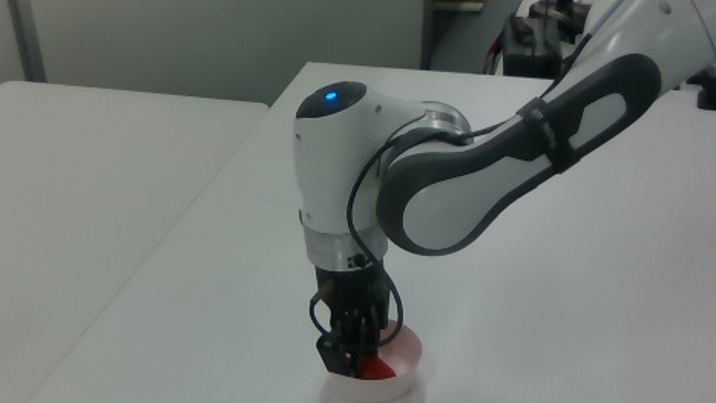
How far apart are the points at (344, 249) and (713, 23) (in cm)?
37.7
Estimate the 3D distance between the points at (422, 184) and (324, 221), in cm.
14.4
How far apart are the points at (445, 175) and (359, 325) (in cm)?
25.8
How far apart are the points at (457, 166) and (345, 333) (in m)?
0.268
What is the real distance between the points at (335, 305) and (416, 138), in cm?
21.8
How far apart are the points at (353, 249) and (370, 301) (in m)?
0.077
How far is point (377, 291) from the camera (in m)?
0.995
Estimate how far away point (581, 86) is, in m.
0.777
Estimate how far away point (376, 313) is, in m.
1.053
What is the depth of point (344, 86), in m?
0.890
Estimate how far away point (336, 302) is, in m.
0.996
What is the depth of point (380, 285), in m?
0.996
